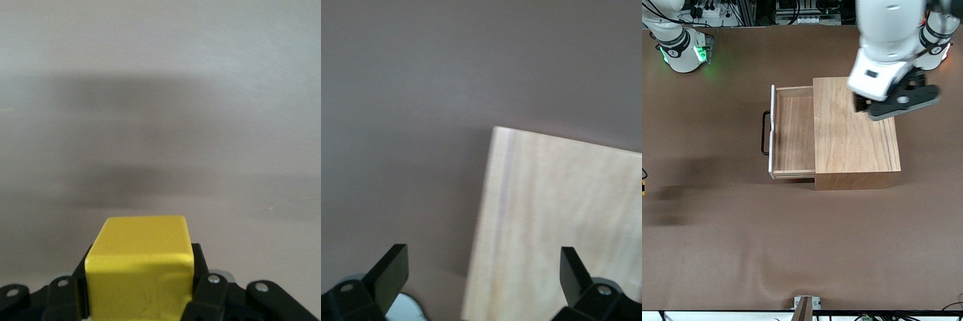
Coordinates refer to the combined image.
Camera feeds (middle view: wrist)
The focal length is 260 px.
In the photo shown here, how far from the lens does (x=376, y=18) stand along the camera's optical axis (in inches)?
27.20

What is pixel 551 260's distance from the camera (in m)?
0.392

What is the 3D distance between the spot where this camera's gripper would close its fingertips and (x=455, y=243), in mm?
546

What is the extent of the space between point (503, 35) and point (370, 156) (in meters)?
0.472

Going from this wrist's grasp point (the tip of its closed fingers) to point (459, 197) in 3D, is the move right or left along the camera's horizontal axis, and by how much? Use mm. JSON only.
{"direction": "left", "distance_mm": 57}

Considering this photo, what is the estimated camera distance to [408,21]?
663 millimetres

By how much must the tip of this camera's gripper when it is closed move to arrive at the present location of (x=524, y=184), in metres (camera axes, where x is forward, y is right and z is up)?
(0.230, 0.064, 0.028)

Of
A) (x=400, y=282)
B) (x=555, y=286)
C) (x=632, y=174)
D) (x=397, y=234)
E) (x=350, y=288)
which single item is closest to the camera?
(x=350, y=288)

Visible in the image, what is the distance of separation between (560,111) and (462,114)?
0.765ft

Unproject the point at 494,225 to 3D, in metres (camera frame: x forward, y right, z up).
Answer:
(0.417, 0.020, -0.104)

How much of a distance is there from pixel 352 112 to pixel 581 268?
2.517 ft

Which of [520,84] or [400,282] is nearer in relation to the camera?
[400,282]

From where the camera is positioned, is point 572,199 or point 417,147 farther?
point 417,147

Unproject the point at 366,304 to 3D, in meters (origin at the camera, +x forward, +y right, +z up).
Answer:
(0.097, -0.042, -0.053)

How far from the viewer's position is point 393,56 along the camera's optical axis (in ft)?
2.249

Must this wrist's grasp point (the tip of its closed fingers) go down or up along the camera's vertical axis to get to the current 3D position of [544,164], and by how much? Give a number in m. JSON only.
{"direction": "up", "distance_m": 0.059}

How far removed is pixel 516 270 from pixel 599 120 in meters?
0.356

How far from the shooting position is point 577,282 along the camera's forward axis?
4.45 inches

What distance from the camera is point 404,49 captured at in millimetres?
674

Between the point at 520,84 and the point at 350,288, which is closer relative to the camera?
the point at 350,288

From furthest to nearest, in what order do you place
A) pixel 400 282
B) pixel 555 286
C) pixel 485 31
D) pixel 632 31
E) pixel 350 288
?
pixel 485 31, pixel 632 31, pixel 555 286, pixel 400 282, pixel 350 288

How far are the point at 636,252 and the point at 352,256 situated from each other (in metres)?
0.764

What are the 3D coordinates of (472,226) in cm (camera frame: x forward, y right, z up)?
(66.3, -2.2, -16.8)

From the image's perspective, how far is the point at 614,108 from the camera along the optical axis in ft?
1.747

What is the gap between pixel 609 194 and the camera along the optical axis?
35.5 cm

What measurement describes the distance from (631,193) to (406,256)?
1.037 feet

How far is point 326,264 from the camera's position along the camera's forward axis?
0.830m
